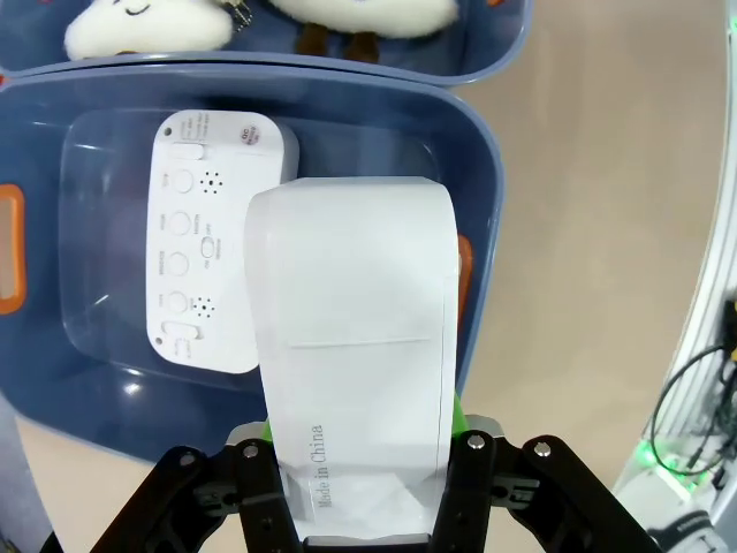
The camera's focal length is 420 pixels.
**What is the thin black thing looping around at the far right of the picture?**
A black cable

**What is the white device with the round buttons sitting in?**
A blue bin

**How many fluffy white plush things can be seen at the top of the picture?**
Two

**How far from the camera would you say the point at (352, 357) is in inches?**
Looking through the camera, the point at (352, 357) is about 3.6in away.

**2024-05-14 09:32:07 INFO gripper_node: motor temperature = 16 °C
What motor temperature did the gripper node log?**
The gripper node logged a motor temperature of 16 °C.

